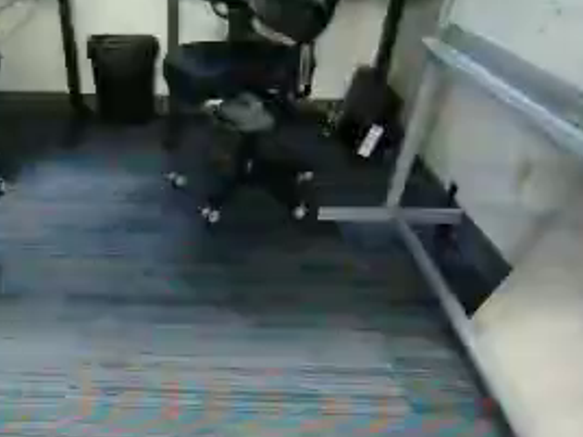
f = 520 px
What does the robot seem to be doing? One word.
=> Moving
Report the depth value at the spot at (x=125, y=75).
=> 2.91 meters
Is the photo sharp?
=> No, it is blurry and lacks fine detail.
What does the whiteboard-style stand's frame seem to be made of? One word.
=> Metal
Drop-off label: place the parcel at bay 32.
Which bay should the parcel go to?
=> The parcel should go to bay 32.
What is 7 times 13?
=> It's 91
